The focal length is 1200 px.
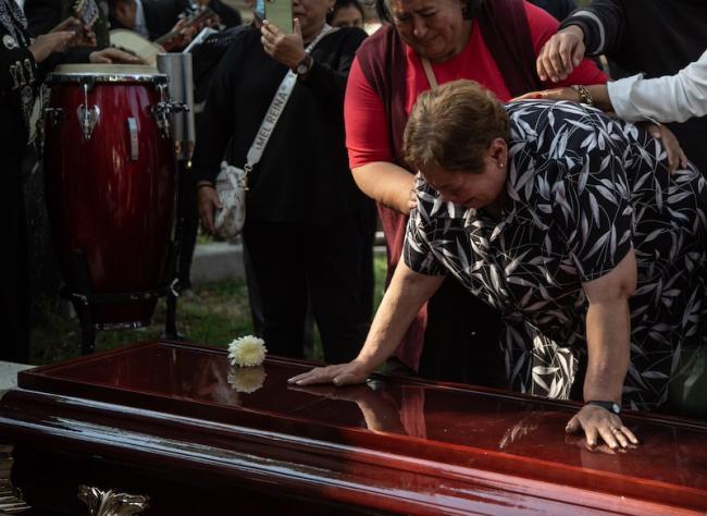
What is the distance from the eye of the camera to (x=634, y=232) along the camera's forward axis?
2.43 meters

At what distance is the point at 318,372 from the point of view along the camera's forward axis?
2.62 meters

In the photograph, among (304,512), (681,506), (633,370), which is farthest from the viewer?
(633,370)

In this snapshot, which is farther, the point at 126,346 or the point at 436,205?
the point at 126,346

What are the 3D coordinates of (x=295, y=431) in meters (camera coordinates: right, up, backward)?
(-0.11, -0.32, -2.25)

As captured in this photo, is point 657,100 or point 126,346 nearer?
point 657,100

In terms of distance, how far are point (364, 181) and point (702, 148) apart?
790 millimetres

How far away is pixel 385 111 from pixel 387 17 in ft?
0.73

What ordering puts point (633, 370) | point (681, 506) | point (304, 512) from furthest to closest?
point (633, 370), point (304, 512), point (681, 506)

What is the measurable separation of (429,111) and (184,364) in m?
0.96

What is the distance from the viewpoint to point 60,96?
3875 mm

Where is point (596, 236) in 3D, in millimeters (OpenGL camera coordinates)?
(446, 39, -2207)

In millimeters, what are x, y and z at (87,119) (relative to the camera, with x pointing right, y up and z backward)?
(-843, 440, -3811)

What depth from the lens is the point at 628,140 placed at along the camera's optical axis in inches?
95.3

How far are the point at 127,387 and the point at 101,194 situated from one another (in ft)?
4.82

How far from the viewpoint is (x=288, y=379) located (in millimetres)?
2643

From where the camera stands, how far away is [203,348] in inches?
117

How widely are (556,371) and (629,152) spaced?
1.80 feet

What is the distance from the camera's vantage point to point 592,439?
2121mm

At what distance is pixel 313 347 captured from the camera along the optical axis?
4746mm

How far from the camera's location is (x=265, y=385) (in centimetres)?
258

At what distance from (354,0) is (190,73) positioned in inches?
53.5

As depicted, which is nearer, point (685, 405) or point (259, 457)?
point (259, 457)
